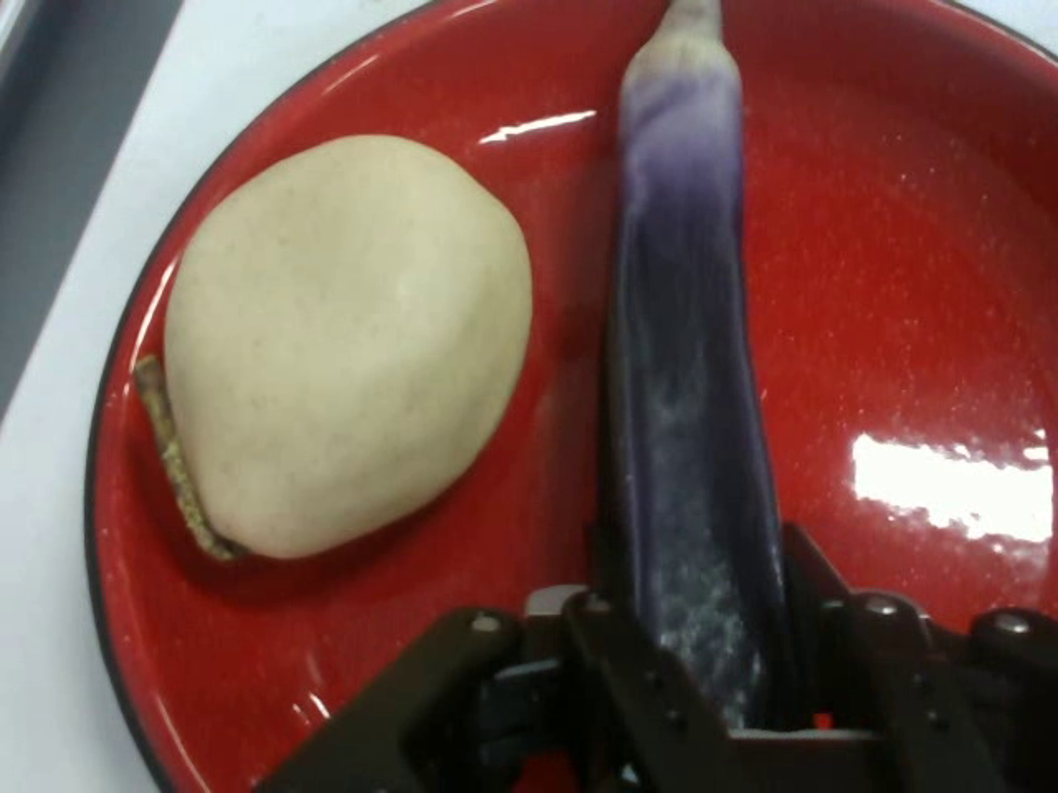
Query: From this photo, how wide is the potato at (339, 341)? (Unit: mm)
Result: roughly 83 mm
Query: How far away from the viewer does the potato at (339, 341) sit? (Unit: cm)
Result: roughly 18.3 cm
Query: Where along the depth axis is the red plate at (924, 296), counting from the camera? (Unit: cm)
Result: roughly 24.0 cm
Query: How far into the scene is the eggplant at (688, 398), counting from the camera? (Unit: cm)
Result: roughly 18.8 cm
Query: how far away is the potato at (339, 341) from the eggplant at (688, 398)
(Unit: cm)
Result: roughly 6.6 cm
